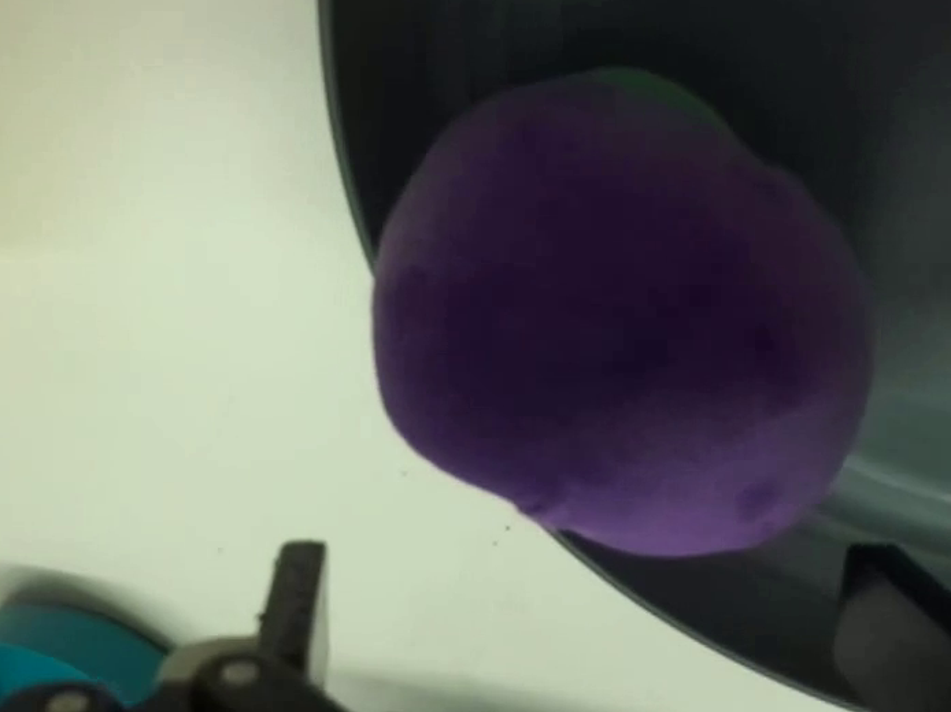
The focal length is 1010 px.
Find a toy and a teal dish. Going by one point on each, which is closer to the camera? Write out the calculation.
Toy: pixel (622, 311), depth ≈ 13.5 cm
Teal dish: pixel (54, 653), depth ≈ 33.2 cm
Depths: 13.5 < 33.2
Closer to the camera: toy
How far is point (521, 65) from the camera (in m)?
0.17
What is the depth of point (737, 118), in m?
0.17
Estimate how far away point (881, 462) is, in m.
0.20
